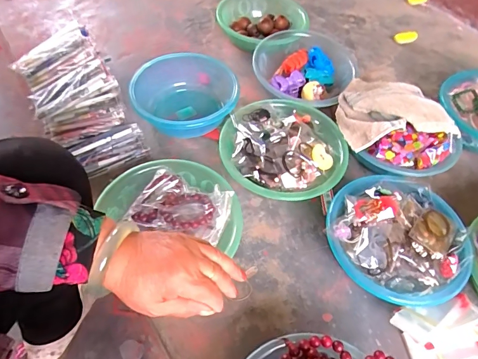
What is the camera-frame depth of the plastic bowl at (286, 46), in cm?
83.5
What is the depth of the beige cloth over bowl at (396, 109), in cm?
71.7
